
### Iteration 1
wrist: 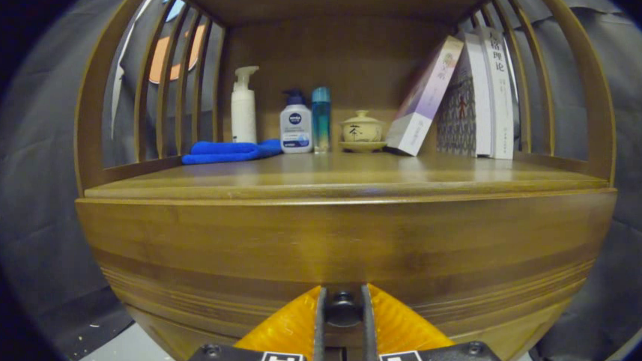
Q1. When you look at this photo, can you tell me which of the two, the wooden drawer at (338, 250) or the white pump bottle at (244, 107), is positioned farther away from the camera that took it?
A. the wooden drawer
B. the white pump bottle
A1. B.

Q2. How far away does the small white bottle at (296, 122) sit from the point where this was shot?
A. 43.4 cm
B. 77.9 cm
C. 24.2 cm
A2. A.

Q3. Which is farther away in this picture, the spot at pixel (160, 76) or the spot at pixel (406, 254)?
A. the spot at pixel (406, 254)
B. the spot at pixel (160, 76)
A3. B.

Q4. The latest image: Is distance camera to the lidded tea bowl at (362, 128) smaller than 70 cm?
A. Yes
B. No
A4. A.


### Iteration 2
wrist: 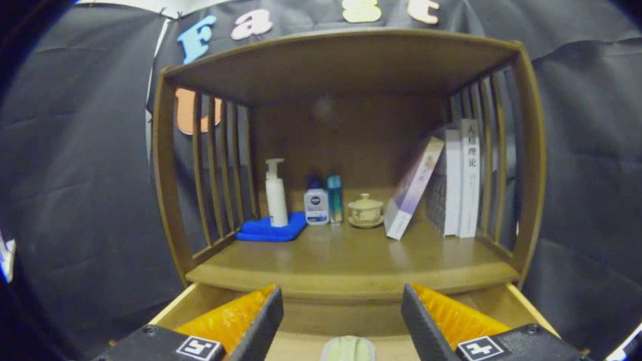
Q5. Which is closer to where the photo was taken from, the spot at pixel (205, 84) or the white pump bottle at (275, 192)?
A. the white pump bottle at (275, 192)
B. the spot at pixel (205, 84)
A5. B.

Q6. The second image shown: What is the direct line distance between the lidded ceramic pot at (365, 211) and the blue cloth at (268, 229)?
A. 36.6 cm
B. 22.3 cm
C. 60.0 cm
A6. B.

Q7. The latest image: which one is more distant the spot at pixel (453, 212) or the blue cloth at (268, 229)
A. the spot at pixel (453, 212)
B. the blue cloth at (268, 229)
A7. B.


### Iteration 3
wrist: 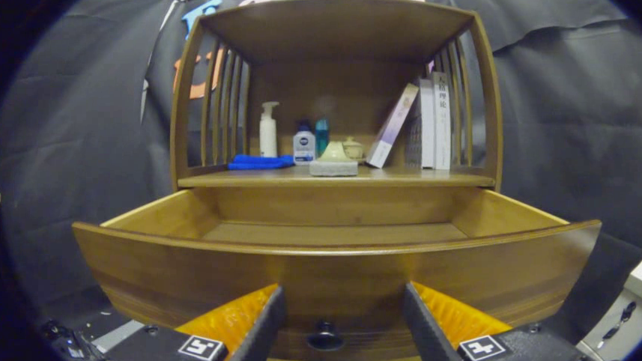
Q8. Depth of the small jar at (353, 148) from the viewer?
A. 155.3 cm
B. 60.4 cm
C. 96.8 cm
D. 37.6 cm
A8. B.

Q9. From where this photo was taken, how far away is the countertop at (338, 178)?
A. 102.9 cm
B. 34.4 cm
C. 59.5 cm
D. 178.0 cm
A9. B.

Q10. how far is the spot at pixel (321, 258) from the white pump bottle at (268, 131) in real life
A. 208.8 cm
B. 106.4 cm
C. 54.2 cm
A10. C.

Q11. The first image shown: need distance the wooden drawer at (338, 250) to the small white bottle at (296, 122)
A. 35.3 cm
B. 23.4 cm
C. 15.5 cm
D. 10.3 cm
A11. A.


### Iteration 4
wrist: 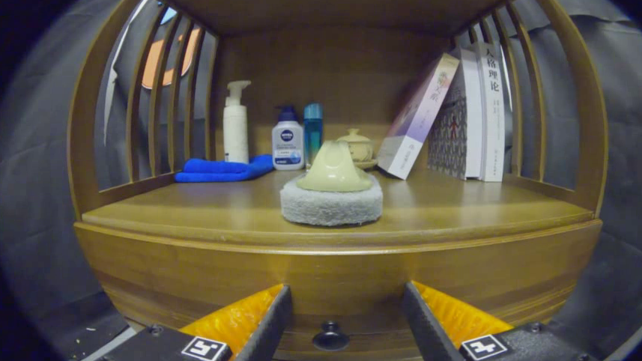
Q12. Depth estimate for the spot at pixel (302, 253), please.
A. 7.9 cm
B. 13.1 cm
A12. B.

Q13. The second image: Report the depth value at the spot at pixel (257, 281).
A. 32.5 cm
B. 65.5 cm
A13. A.

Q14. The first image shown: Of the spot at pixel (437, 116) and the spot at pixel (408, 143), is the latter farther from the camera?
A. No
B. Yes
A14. A.

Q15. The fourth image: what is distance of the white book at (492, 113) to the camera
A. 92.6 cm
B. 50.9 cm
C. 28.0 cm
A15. C.

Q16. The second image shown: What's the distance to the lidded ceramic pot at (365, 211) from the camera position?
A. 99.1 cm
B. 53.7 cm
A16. B.

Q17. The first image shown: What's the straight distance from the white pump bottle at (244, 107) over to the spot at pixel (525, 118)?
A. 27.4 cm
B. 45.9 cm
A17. B.

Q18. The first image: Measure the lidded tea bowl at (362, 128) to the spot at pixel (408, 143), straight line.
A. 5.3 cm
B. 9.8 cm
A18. B.

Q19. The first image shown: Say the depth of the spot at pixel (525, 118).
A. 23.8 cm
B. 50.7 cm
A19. A.

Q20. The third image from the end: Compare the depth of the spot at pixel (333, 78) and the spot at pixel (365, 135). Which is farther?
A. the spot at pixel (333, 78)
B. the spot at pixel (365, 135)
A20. B.

